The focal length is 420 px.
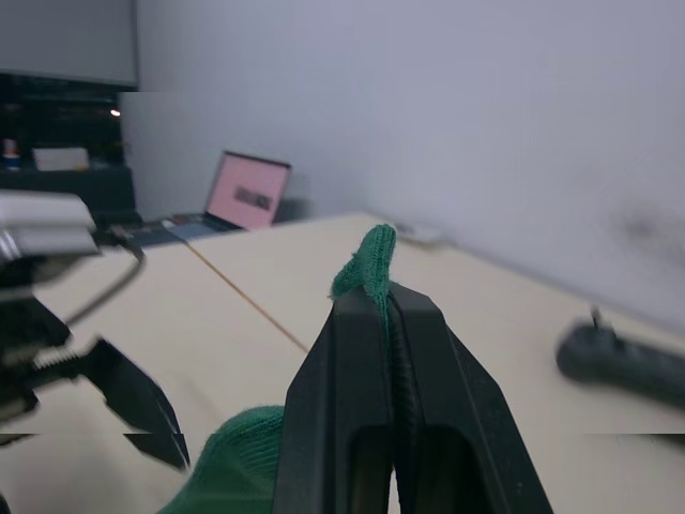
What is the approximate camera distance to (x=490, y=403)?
0.06 metres

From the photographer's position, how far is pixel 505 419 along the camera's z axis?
0.200 ft

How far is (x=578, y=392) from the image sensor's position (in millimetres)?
396

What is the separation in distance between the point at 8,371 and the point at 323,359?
195 mm

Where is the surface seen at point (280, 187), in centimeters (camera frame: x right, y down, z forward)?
(-16.7, -17.9, 113.7)

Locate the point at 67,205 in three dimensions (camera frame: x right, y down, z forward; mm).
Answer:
(-122, -22, 183)

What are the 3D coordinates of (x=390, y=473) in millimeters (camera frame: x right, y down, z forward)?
(7, 32, 60)

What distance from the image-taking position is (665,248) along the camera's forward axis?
22.05 inches

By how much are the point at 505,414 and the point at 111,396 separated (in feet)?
0.70

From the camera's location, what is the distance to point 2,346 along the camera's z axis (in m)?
0.18

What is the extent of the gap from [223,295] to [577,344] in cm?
39.5

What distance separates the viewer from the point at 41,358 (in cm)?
19.8

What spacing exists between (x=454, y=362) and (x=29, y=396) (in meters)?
0.22

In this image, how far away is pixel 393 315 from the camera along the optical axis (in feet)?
0.25

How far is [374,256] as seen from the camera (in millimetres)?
97

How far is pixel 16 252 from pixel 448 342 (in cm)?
17.0

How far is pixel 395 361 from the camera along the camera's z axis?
2.76 inches
